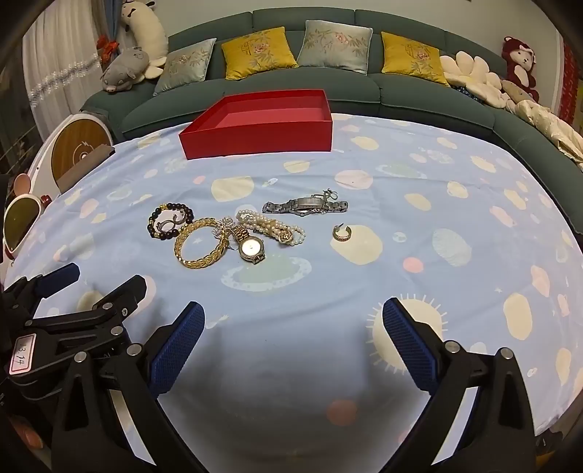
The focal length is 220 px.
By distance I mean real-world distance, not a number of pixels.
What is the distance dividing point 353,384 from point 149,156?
475mm

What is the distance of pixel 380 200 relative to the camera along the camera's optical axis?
23.2 centimetres

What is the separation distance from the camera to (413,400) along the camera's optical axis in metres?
0.101

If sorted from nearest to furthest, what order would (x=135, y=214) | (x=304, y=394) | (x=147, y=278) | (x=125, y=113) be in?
(x=304, y=394), (x=147, y=278), (x=135, y=214), (x=125, y=113)

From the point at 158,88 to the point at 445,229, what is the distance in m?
1.657

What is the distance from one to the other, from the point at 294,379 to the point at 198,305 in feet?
0.255

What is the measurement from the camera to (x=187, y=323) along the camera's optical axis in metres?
0.091

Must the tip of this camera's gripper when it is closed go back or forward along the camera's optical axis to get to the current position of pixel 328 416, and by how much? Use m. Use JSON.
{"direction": "back", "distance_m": 0.025}

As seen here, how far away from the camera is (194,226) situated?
223mm

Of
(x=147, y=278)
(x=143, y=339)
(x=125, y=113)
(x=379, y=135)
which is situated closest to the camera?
(x=143, y=339)

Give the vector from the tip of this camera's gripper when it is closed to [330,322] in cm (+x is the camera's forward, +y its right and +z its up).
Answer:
(2.0, 2.6, -2.4)

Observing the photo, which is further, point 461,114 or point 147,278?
point 461,114

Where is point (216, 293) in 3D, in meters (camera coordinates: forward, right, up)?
(0.170, -0.061, -0.046)

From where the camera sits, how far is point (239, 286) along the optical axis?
0.174 meters

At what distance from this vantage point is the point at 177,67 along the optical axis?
98.4 cm

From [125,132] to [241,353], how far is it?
1.403 meters

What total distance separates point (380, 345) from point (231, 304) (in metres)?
0.114

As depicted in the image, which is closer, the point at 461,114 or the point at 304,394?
the point at 304,394

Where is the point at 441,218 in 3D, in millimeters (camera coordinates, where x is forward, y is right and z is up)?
(208, 165, 19)

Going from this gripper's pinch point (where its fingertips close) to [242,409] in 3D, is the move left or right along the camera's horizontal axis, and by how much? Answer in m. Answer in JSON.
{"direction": "left", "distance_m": 0.033}

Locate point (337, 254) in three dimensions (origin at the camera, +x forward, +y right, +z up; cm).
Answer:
(18.9, 3.9, -1.6)

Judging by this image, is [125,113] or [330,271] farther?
[125,113]

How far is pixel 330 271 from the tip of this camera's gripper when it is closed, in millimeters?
57

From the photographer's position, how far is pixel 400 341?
0.089 m

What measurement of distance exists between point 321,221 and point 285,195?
2.17 inches

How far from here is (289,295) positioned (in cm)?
16.6

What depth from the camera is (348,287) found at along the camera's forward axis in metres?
0.167
